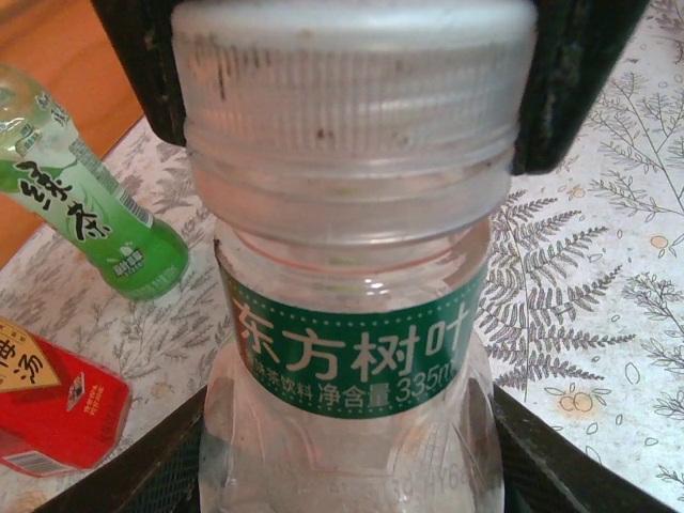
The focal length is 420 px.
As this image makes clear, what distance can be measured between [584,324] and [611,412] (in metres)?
0.045

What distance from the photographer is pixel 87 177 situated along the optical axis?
0.275m

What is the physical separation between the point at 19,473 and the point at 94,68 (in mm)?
566

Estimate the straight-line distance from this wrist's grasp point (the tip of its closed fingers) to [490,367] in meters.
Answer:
0.141

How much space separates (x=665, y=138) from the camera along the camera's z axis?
0.272 meters

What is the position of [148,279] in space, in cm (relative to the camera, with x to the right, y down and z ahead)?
(-15.1, 1.9, 32.3)

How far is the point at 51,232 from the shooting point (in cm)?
48.7

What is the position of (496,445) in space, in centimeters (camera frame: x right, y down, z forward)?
(2.8, 3.4, 7.5)

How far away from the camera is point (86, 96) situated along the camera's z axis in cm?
60.4

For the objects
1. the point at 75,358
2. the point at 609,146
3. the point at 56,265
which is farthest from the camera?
the point at 56,265

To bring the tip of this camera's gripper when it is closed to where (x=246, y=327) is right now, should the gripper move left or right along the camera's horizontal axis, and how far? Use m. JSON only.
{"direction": "left", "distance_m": 0.018}

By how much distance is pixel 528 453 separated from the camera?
0.062 meters

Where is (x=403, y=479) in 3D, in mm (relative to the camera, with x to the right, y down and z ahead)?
(11, 40, 74)

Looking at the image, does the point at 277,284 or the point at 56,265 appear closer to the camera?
the point at 277,284

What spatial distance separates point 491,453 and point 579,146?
0.922ft

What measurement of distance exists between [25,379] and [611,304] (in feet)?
1.008

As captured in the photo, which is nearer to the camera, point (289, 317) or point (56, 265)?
point (289, 317)

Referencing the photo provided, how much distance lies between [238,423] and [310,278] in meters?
0.037

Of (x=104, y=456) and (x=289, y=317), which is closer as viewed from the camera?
(x=289, y=317)

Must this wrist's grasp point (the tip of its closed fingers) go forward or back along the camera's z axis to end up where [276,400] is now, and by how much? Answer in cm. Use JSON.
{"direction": "back", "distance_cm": 2.1}

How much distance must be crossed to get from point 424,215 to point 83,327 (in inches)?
14.86

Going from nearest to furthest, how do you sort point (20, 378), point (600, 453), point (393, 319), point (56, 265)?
point (393, 319) < point (600, 453) < point (20, 378) < point (56, 265)

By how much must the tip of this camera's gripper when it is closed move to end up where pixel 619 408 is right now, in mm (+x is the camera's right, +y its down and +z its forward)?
(121, 35, 88)

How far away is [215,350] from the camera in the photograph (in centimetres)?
28.5

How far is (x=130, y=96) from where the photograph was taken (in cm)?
67.0

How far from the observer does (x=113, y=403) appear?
26.2 centimetres

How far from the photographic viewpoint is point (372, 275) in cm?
6.2
